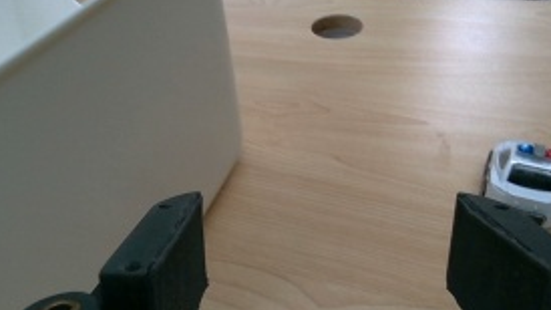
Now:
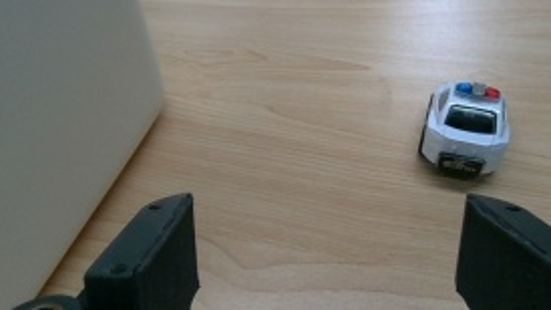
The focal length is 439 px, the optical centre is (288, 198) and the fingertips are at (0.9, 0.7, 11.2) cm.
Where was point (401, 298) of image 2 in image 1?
out of view
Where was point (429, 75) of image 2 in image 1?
[484, 132]
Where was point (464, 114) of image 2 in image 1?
[525, 172]
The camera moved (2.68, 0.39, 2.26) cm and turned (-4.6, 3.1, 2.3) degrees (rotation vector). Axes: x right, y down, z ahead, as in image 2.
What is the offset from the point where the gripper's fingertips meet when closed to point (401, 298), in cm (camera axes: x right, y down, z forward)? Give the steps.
In image 1: out of view, so can't triangulate
Depth ≈ 19.1 cm
Right of the camera = (x - centre x) · depth / focal length = (401 - 288) · 19.1 / 439 = 4.9 cm
Down from the camera = (y - centre y) · depth / focal length = (298 - 198) · 19.1 / 439 = 4.4 cm
Offset = (right, down, depth) - fingertips = (4.9, 4.4, 19.1) - (0.9, 0.7, 11.2) = (4.0, 3.7, 7.9) cm
Would closing now pinch that exact spot? no
